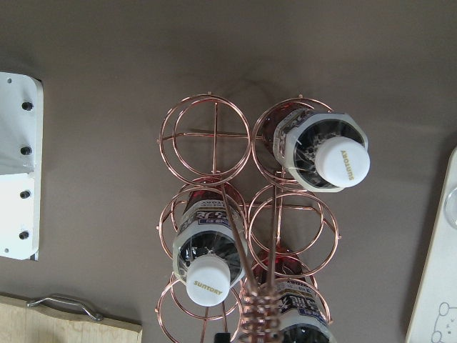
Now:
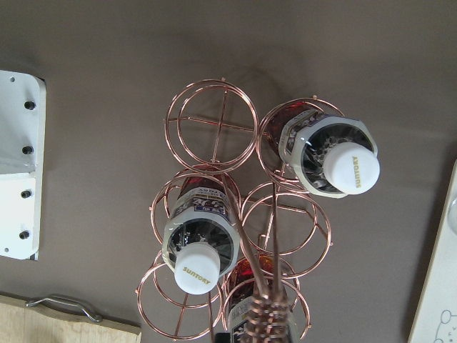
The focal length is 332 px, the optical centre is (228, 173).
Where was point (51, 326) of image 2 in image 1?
[52, 325]
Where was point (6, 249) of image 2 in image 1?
[6, 250]
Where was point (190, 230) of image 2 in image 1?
moved
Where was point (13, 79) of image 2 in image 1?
[10, 80]
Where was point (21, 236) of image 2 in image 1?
[21, 237]
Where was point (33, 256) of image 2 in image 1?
[33, 256]
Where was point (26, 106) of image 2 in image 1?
[24, 107]
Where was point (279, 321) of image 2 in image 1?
moved
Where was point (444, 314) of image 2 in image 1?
[442, 306]
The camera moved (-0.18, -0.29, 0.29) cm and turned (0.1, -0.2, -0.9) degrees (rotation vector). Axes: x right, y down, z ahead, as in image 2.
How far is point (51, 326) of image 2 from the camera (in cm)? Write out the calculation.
Same point in image 1: (52, 325)
Lens distortion: small
Corrected for the turn = (52, 325) rotated by (-0.1, 0.2, 0.9) degrees = (51, 323)
Disparity in y = 323 − 326 = -3 px, too small to triangulate
Depth ≈ 48.6 cm
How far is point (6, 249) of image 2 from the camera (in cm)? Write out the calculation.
Same point in image 1: (6, 250)
Lens distortion: small
Corrected for the turn = (6, 250) rotated by (-0.1, 0.2, 0.9) degrees = (6, 247)
Disparity in y = 247 − 249 = -2 px, too small to triangulate
Depth ≈ 48.2 cm
